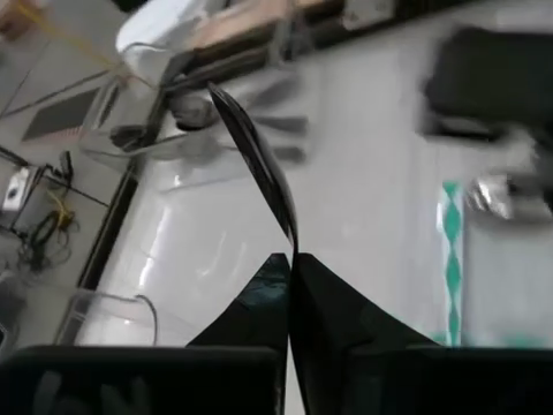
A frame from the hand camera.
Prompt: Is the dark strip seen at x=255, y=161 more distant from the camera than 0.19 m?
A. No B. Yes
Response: A. No

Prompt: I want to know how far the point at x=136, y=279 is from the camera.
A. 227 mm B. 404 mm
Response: B. 404 mm

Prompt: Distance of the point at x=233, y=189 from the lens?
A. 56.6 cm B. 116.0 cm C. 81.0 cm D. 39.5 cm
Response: D. 39.5 cm

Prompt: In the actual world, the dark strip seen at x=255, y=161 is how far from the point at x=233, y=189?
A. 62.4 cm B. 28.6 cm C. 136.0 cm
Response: B. 28.6 cm

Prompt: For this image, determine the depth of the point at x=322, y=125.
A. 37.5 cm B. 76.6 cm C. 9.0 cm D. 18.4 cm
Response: A. 37.5 cm

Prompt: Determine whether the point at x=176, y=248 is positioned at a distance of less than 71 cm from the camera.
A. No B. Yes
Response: B. Yes

